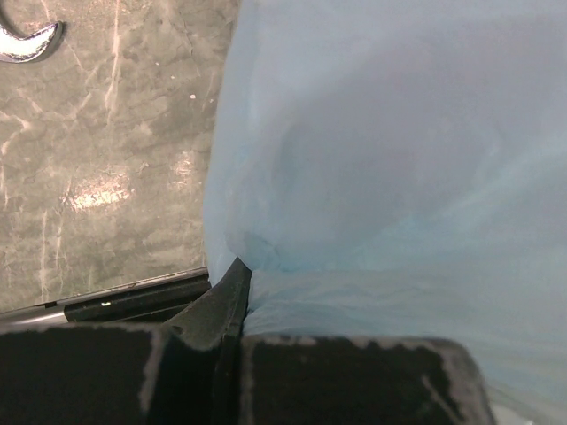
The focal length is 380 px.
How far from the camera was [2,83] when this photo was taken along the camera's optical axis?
0.20m

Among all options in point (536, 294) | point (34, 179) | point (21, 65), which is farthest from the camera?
point (536, 294)

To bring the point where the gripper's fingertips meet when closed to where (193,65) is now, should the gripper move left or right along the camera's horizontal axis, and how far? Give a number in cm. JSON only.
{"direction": "left", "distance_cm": 4.1}

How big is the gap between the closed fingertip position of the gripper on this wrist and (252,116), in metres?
0.11

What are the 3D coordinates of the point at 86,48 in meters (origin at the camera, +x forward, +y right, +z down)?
(0.201, -0.106, -0.088)

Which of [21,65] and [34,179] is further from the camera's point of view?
[34,179]

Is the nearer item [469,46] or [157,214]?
[469,46]

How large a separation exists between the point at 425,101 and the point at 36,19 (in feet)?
0.70

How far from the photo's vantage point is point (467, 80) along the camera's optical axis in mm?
219

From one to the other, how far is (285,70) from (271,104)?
21 millimetres

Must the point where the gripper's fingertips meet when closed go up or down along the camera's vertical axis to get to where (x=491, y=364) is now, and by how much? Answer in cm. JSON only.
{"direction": "down", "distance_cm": 7.4}

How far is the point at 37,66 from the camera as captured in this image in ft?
0.65

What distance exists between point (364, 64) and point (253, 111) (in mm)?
68

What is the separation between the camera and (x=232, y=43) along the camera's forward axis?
218mm

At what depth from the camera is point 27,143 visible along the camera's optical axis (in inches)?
8.38

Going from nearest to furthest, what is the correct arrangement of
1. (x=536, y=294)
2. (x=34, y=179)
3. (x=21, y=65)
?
(x=21, y=65) → (x=34, y=179) → (x=536, y=294)

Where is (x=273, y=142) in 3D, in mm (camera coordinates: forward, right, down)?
(225, -6, -41)

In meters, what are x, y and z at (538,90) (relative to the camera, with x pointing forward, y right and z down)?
(0.221, 0.146, -0.070)

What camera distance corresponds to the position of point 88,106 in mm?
213

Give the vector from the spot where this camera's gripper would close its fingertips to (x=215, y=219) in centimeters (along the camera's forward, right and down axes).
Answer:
(10.2, -3.4, -1.4)

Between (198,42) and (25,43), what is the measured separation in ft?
0.29

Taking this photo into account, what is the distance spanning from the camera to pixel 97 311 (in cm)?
26.4

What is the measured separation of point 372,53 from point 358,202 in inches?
3.33

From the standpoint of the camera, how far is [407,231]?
0.785ft

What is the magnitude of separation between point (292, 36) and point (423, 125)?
9.1cm

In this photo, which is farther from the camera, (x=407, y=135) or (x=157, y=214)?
(x=157, y=214)

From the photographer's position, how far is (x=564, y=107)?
0.732ft
